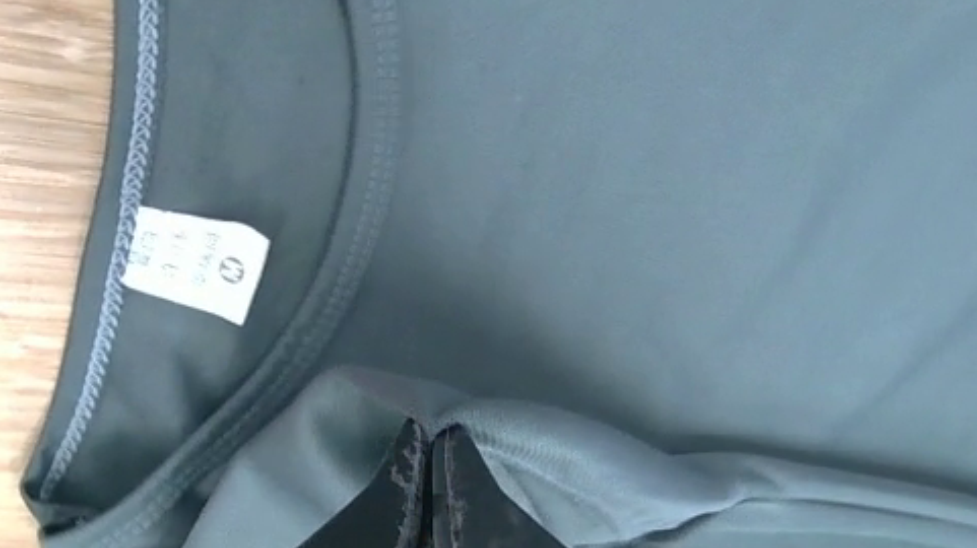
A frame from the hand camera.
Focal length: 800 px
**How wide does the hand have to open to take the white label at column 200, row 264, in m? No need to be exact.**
0.03

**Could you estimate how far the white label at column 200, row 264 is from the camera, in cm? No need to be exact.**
20

